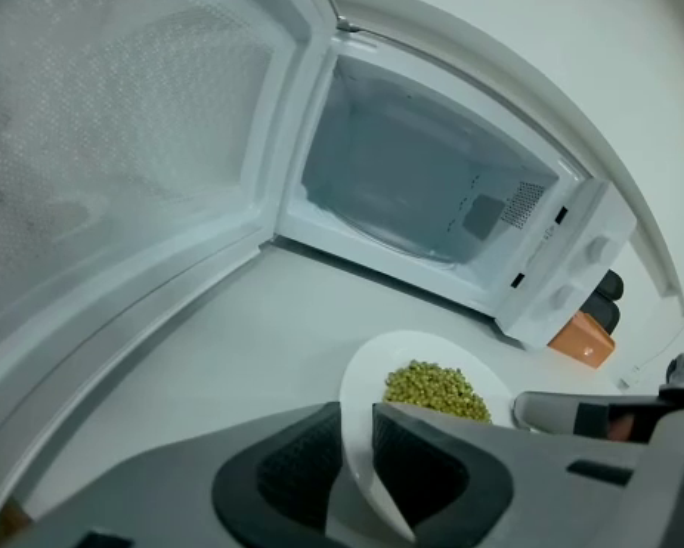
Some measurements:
> How far is it from the spot at pixel x=279, y=176 over to the spot at pixel x=559, y=276?
A. 346 millimeters B. 631 millimeters
A. 346 millimeters
> How far is it from the spot at pixel x=435, y=145 over to the spot at pixel x=404, y=244?
A. 546 millimeters B. 265 millimeters
B. 265 millimeters
> How far is it from the spot at pixel x=164, y=294 over to the spot at pixel x=415, y=282?
A. 139 millimeters B. 260 millimeters
B. 260 millimeters
> distance camera the spot at pixel x=164, y=294
A. 68 millimeters B. 122 millimeters
B. 122 millimeters
> Farther one, the spot at pixel x=415, y=282 or the spot at pixel x=279, y=176?
A. the spot at pixel x=415, y=282 B. the spot at pixel x=279, y=176
A. the spot at pixel x=415, y=282
